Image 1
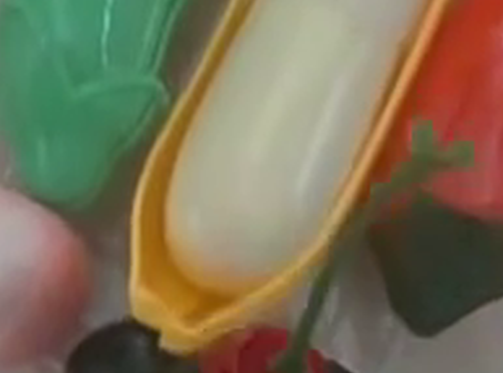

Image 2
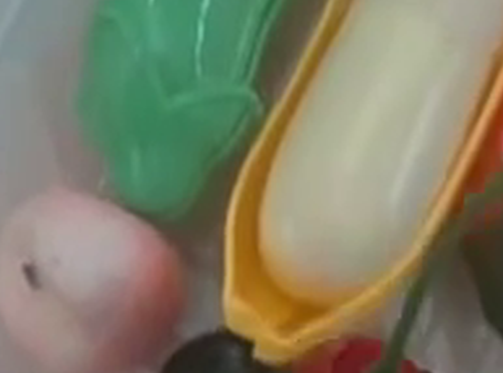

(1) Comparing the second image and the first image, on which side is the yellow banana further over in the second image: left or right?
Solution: Right
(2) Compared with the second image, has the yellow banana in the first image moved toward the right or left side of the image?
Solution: Left
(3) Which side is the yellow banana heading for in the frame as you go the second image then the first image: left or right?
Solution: Left
